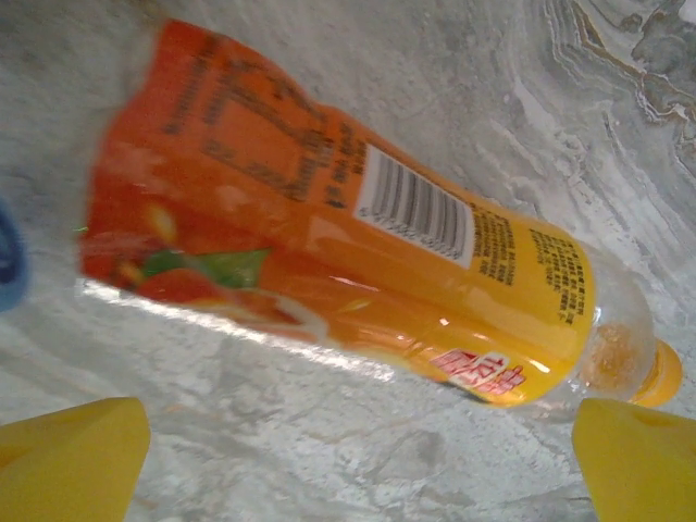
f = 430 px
In a photo editor, should I drag the orange cap at pixel (660,385) right or left to bring it horizontally closer to the blue cap at pixel (13,255)?
left
In a frame centered on the blue cap at pixel (13,255) with image x pointing right, is the x coordinate of the orange cap at pixel (660,385) negative or positive?
positive
Under the rule 'ignore the orange cap at pixel (660,385) unless it is the farther of it and the blue cap at pixel (13,255) from the lens', is the orange cap at pixel (660,385) ignored?
no
If the two objects were actually the same size, which would look bigger in the image, the orange cap at pixel (660,385) or the blue cap at pixel (13,255)?
the blue cap
